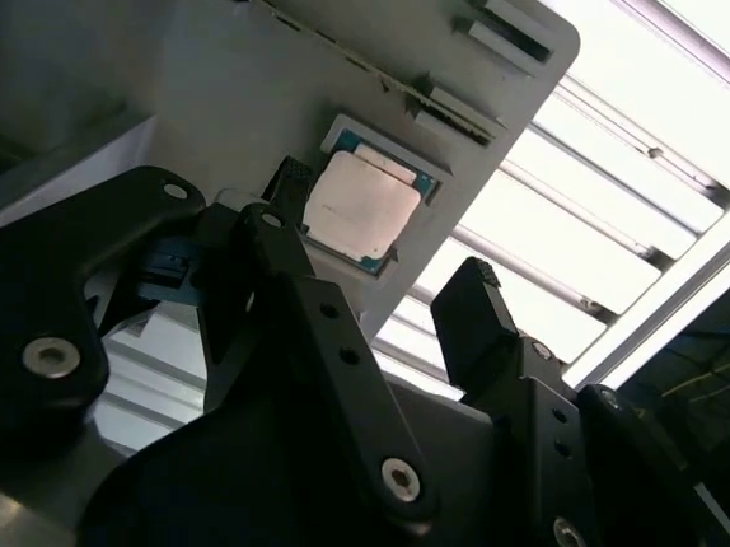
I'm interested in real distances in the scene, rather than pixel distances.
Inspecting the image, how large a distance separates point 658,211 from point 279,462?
0.794 feet

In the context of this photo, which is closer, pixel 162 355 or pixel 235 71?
pixel 235 71

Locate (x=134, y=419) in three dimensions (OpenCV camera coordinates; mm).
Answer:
(-144, 91, 311)

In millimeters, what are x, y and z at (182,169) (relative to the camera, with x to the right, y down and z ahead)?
(-83, -47, 224)

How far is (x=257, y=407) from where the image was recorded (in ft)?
0.249

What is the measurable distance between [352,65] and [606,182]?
0.429 ft

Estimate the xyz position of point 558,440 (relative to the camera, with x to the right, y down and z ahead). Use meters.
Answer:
(0.034, 0.029, 0.089)

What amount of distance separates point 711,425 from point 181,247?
171.3 centimetres

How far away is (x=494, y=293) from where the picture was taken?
0.467 feet

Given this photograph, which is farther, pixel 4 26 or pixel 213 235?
pixel 4 26

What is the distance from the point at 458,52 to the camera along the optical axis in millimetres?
202

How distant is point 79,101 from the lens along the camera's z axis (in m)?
0.208

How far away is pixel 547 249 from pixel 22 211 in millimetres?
222

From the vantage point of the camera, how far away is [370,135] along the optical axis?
0.206 meters

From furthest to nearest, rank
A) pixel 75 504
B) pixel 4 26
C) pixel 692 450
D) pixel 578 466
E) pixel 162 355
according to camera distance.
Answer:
pixel 692 450, pixel 162 355, pixel 4 26, pixel 578 466, pixel 75 504

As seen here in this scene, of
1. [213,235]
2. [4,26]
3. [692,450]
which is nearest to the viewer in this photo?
[213,235]

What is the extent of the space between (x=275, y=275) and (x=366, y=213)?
12.9 cm

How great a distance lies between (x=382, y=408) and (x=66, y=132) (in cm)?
21.1

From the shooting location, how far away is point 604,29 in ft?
0.671

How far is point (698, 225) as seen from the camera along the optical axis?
0.251 metres

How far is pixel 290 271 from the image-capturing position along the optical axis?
0.322 ft

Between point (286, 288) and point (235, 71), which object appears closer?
point (286, 288)

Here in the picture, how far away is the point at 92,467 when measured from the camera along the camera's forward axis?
60 millimetres
